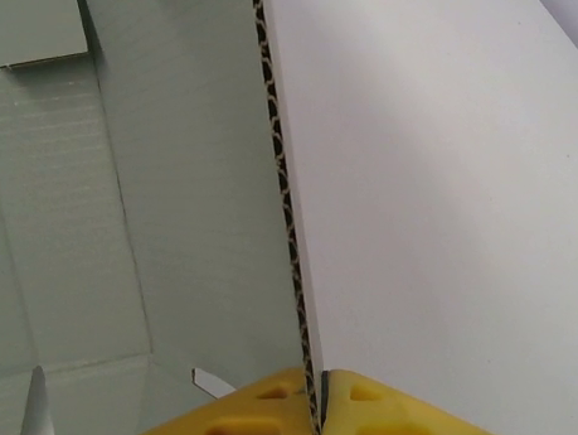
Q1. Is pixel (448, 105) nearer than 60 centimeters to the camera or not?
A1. yes

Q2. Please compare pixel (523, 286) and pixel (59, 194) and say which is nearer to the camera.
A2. pixel (59, 194)

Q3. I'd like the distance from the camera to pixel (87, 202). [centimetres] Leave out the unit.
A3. 19.8

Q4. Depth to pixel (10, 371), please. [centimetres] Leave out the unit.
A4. 19.5

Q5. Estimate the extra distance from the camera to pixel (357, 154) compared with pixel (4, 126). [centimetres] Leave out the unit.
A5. 10.1

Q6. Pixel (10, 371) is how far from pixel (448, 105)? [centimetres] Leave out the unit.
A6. 29.5

